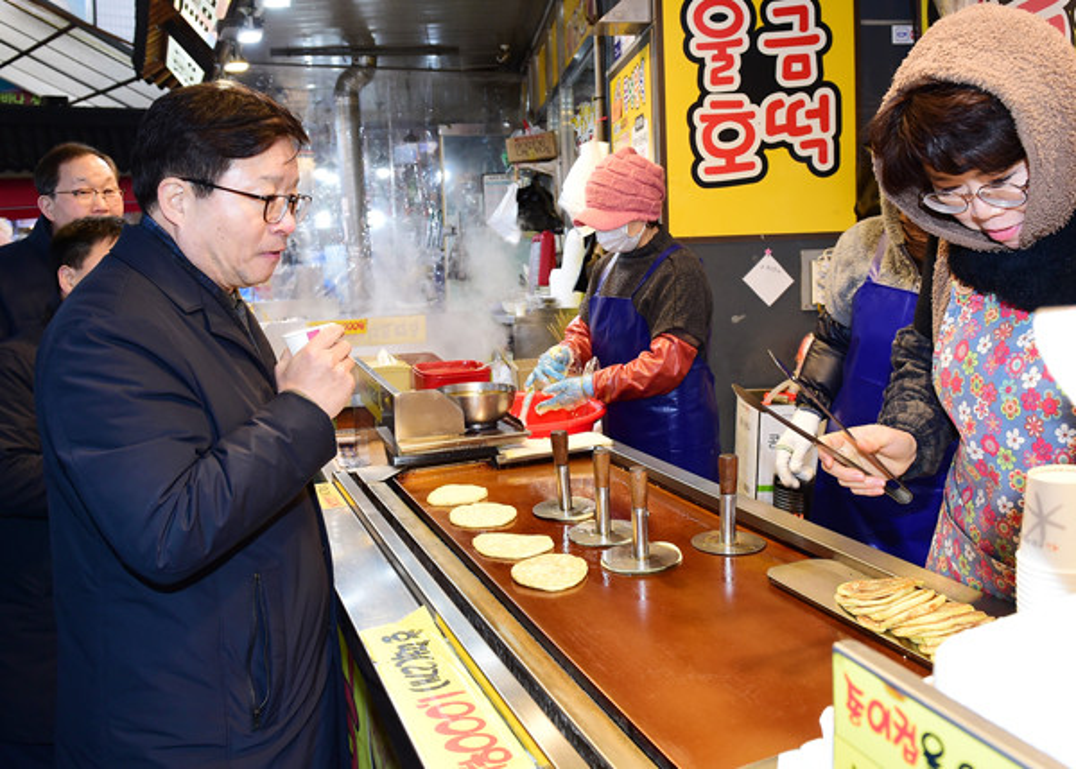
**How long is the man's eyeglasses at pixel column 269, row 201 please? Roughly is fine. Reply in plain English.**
I'd say 16 centimeters.

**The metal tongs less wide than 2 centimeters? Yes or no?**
No

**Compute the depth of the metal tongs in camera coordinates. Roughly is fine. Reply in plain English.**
It's about 140 centimeters away.

